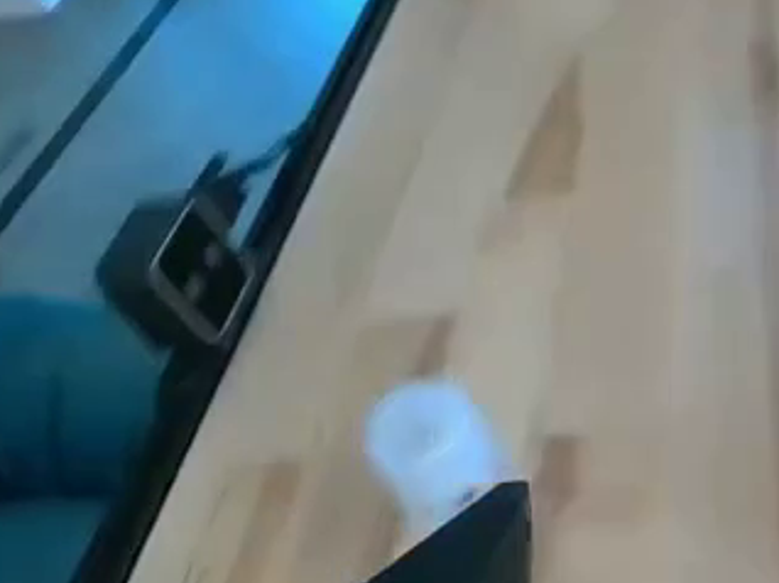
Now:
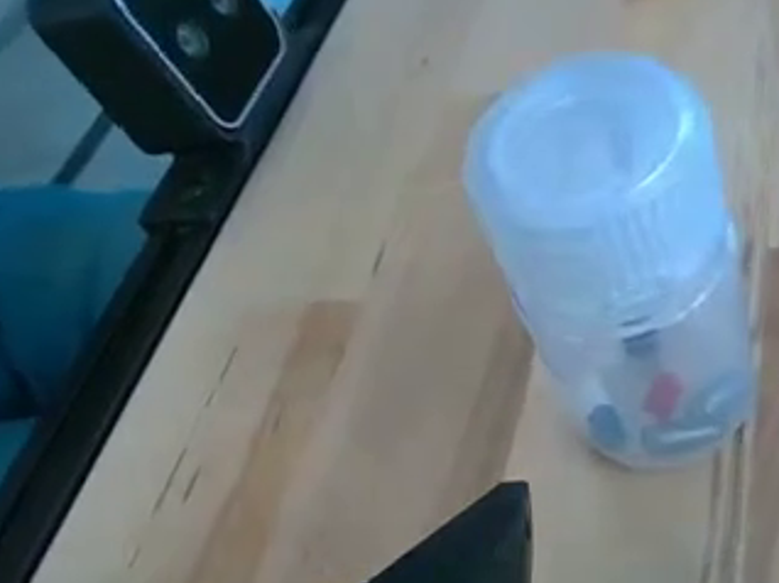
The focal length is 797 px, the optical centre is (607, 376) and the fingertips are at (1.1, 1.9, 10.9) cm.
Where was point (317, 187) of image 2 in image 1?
[272, 379]
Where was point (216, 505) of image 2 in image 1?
out of view
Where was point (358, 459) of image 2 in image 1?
[303, 564]
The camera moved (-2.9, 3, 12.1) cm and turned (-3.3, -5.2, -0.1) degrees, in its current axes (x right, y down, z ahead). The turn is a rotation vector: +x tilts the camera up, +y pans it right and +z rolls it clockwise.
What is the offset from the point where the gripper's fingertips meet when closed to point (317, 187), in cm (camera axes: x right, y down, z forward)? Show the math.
Same point in image 1: (272, 379)
Lens distortion: small
With the camera's turn undone = (272, 379) rotated by (3.3, 5.2, 0.1) degrees = (354, 333)
Shift in y = 333 - 187 = 146 px
Pixels from centre = 333 - 376 = -43 px
Depth = (focal length · move down - pixels from centre · move ahead) / shift = (797 · 3 - (-43) · 12.1) / 146 = (2391 - (-520.3)) / 146 = 2911.3 / 146 = 19.9 cm
Right of the camera = (x - centre x) · depth / focal length = (317 - 607) · 19.9 / 797 = -7.2 cm
Down from the camera = (y - centre y) · depth / focal length = (187 - 376) · 19.9 / 797 = -4.7 cm
From the fingertips = (right, down, depth) - fingertips = (-7.2, -4.7, 19.9) - (1.1, 1.9, 10.9) = (-8.3, -6.6, 9.0) cm
Would closing now pinch that exact spot? no
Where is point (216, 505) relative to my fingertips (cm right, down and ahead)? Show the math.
Same point in image 1: out of view, so can't triangulate
Depth by eye ≈ 15.1 cm
Right of the camera = (x - centre x) · depth / focal length = (216 - 607) · 15.1 / 797 = -7.4 cm
Down from the camera = (y - centre y) · depth / focal length = (505 - 376) · 15.1 / 797 = 2.4 cm
From the fingertips = (right, down, depth) - fingertips = (-7.4, 2.4, 15.1) - (1.1, 1.9, 10.9) = (-8.5, 0.5, 4.2) cm
Would closing now pinch that exact spot? no
